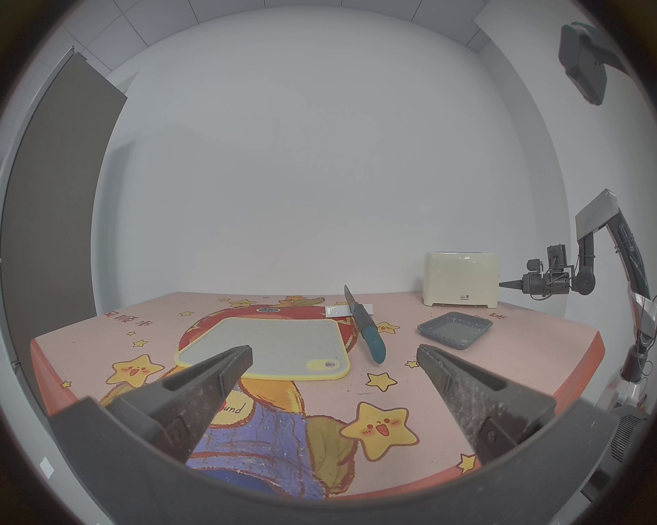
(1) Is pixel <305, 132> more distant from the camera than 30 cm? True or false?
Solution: true
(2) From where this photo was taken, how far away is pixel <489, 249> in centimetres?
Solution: The camera is 69 cm from pixel <489, 249>.
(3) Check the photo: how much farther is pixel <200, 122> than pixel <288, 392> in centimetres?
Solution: Looks like 39 cm.
